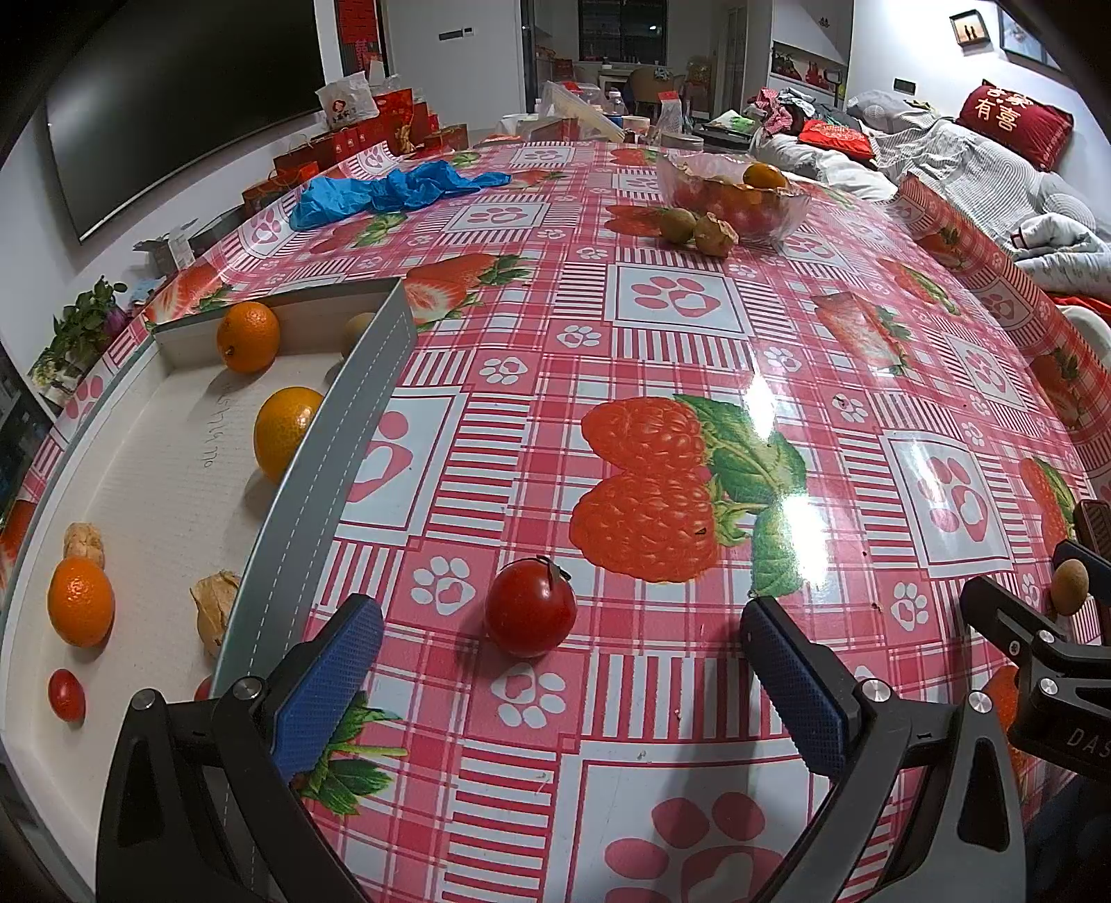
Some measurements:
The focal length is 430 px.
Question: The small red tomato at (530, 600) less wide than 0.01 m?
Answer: nope

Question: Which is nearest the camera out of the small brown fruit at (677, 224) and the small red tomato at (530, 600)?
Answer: small red tomato

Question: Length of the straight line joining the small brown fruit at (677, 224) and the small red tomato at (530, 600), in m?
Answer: 0.258

